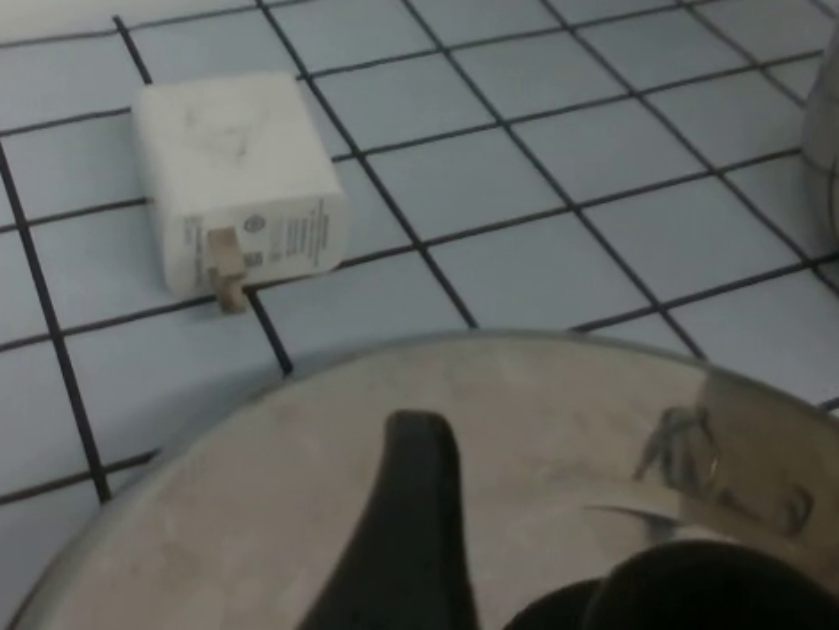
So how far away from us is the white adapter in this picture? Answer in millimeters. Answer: Its depth is about 260 millimetres.
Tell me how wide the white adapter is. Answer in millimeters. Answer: About 46 millimetres.
